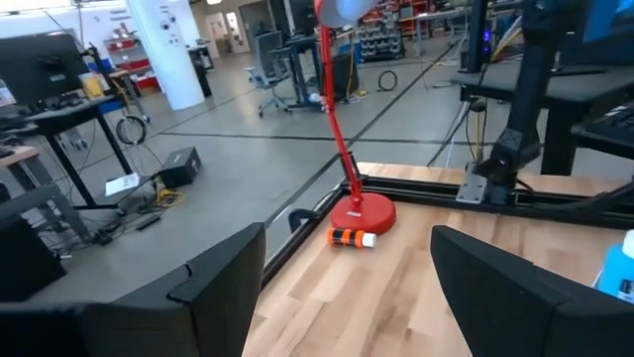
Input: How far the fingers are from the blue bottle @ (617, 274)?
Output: 404mm
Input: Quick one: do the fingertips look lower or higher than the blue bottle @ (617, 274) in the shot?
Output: higher
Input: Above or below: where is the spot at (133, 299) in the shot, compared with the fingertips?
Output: below
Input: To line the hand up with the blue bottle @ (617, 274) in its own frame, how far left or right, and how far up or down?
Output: 315mm right, 159mm down
